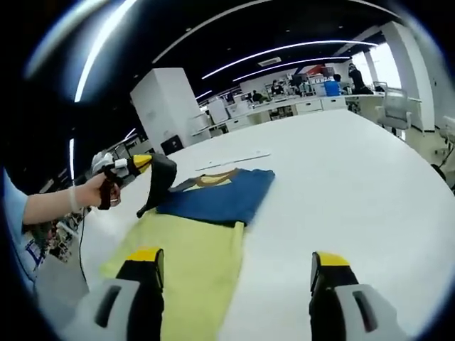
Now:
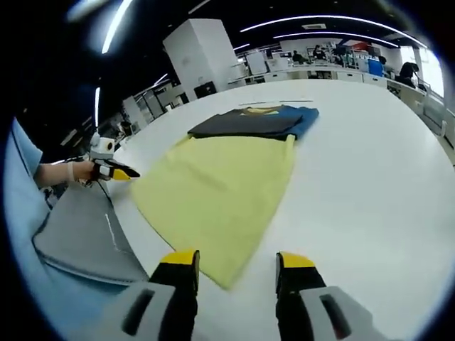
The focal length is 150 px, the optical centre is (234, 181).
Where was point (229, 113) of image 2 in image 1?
[183, 184]
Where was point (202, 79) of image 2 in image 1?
[167, 133]
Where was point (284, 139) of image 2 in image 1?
[233, 226]
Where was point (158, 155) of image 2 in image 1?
[121, 234]
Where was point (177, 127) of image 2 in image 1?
[139, 197]
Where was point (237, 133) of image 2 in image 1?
[187, 218]
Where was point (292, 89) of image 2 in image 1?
[249, 140]
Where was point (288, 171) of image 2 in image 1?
[234, 275]
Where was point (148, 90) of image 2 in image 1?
[120, 144]
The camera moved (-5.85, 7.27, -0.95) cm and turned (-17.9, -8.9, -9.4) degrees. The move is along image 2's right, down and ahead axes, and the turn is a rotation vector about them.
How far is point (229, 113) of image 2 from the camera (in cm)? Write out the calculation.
Match in image 1: (183, 184)
Lens distortion: too large to triangulate
Depth ≈ 47.3 cm
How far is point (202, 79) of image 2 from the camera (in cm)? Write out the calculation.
Match in image 1: (167, 133)
Lens distortion: too large to triangulate
Depth ≈ 234.3 cm
